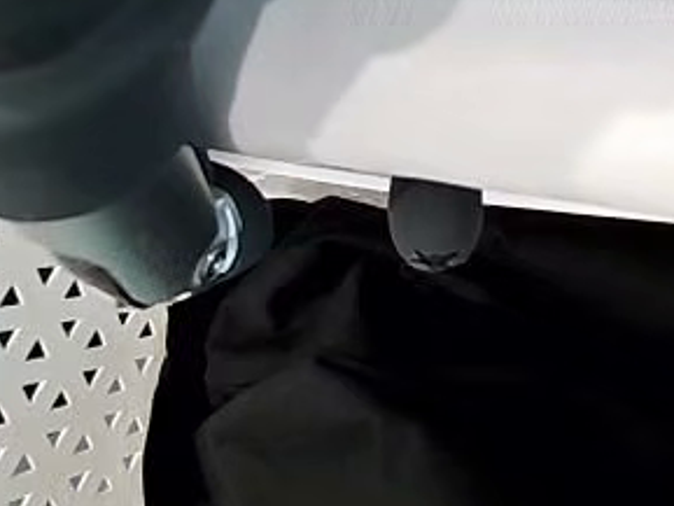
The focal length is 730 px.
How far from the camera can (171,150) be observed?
0.08m

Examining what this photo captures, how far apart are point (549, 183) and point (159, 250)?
0.05m

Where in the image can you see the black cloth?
(649, 465)

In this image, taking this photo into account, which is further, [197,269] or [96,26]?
[197,269]

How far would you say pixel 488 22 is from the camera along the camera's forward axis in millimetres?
78

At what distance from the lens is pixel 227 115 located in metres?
0.10

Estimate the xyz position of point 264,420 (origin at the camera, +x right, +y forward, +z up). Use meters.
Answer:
(-0.021, 0.223, -0.048)

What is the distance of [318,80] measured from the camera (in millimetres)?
89

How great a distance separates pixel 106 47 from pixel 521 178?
4.8 cm

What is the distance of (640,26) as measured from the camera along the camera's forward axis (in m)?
0.07

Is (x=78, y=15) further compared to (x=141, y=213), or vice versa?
(x=141, y=213)

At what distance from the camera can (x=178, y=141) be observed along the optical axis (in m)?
0.08

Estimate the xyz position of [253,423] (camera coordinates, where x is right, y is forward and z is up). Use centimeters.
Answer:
(-2.4, 22.4, -4.9)

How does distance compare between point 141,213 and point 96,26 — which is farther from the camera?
point 141,213

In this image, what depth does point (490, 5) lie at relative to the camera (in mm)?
78

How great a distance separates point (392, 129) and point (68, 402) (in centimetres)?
16.0

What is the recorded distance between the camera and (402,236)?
113mm
